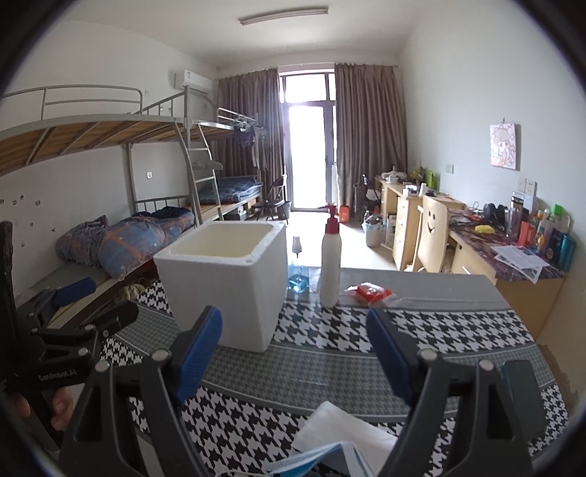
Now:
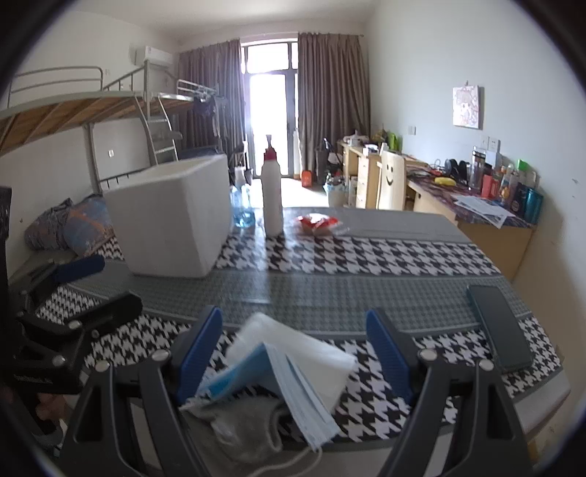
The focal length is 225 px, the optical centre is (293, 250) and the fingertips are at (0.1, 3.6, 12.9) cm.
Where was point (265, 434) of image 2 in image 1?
out of view
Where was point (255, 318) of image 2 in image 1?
[322, 407]
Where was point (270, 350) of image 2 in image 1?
[344, 447]
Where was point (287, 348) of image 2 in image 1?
[352, 438]
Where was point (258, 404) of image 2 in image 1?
out of view
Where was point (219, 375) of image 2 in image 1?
[290, 460]
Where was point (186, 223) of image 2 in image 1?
[251, 306]
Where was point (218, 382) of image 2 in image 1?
[292, 468]
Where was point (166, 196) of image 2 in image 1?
[230, 280]
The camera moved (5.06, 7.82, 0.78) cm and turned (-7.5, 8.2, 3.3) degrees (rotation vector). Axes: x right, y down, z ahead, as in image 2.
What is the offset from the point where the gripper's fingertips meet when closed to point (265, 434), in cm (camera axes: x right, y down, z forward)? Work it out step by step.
Match in image 1: out of view, so can't triangulate
Estimated depth ≈ 11.1 cm
Right of the camera ≈ -1.9 cm
Down from the camera ≈ 12.2 cm
From the fingertips = (right, down, depth) − fingertips = (-1.9, 12.2, 11.1) − (0.1, 3.6, 12.9) = (-2.0, 8.6, -1.8) cm
Between the fingers? no
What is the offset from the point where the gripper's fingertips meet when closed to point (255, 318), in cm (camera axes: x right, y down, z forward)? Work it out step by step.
Match in image 1: (322, 407)
Lens distortion: too large to triangulate
Estimated depth ≈ 22.8 cm
Right of the camera ≈ -4.1 cm
Down from the camera ≈ 7.1 cm
From the fingertips = (right, down, depth) − fingertips = (-4.1, 7.1, 22.8) − (0.1, 3.6, 12.9) = (-4.2, 3.5, 9.9) cm
Between the fingers? no
